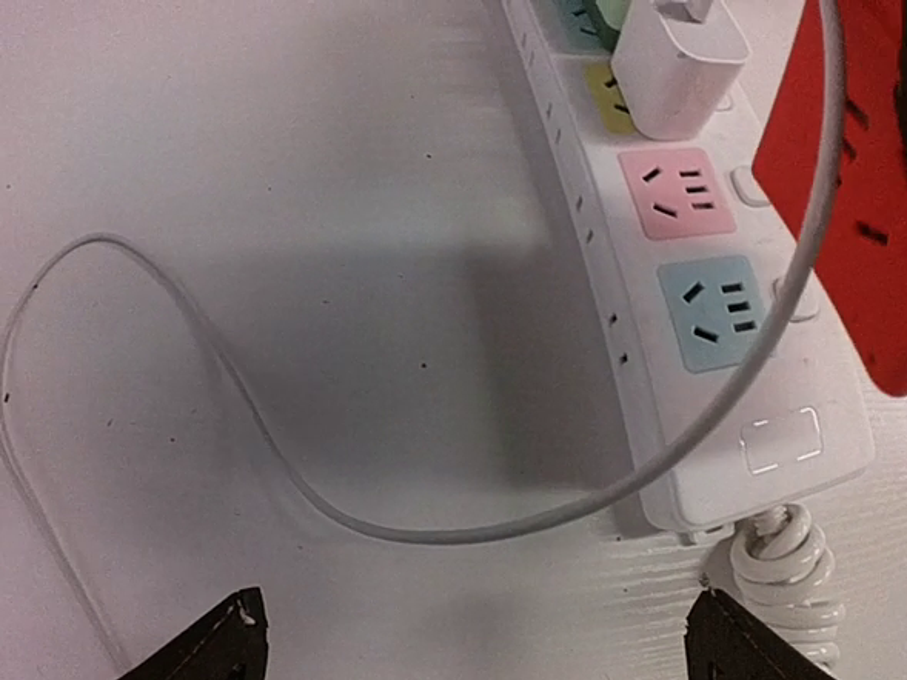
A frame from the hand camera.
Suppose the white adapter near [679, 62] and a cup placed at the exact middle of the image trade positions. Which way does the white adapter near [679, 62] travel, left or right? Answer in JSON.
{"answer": "left"}
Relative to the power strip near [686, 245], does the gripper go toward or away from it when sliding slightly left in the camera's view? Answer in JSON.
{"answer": "away from"}
